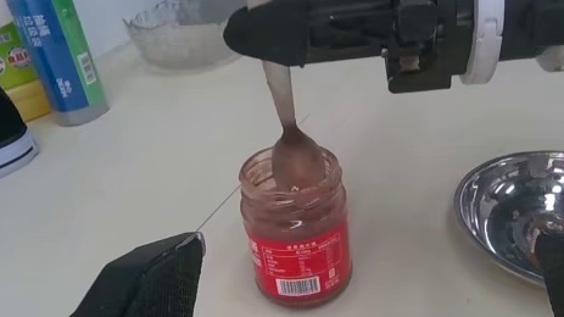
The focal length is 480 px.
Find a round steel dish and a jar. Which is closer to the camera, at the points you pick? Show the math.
Round steel dish: at (518, 195), depth ≈ 31.4 cm
Jar: at (296, 228), depth ≈ 23.8 cm
Comparison: 23.8 < 31.4
Closer: jar
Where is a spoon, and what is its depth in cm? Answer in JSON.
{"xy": [296, 157], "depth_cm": 23.5}
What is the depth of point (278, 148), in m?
0.24
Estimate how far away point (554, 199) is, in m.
0.31
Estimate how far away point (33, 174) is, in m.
0.41
